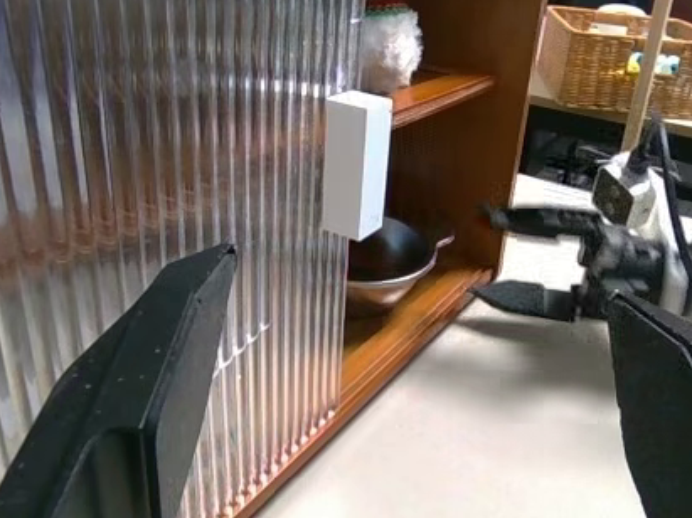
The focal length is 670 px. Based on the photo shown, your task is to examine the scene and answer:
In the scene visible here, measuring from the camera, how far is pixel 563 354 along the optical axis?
0.442m

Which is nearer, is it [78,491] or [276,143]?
[78,491]

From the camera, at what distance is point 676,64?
101.7cm

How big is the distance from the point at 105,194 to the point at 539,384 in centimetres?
31.0

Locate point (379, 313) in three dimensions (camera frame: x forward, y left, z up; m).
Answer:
(0.441, -0.023, -0.036)

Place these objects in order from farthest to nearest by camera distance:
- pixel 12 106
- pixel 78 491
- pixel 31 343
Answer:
pixel 31 343, pixel 12 106, pixel 78 491

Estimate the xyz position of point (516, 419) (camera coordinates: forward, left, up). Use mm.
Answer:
(382, -99, -94)

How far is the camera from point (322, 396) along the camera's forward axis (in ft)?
1.080

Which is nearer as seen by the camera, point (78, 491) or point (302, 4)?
point (78, 491)

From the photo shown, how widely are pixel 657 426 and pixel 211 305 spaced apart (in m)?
0.065

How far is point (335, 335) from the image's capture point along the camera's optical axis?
321mm

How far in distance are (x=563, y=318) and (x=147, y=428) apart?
1.339ft

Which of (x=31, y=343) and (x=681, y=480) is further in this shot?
(x=31, y=343)

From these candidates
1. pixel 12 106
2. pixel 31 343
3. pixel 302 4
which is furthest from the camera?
pixel 302 4

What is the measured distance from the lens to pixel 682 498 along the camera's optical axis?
8.2 centimetres

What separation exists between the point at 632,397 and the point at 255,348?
0.187 metres

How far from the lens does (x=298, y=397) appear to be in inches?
12.17

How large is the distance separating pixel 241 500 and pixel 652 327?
0.236 metres

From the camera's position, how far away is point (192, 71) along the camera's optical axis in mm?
196

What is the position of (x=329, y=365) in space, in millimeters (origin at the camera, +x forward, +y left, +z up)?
(326, 8, -52)

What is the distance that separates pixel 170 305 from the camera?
8.5 centimetres

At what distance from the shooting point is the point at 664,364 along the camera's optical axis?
89mm

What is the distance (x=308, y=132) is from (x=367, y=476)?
7.12 inches
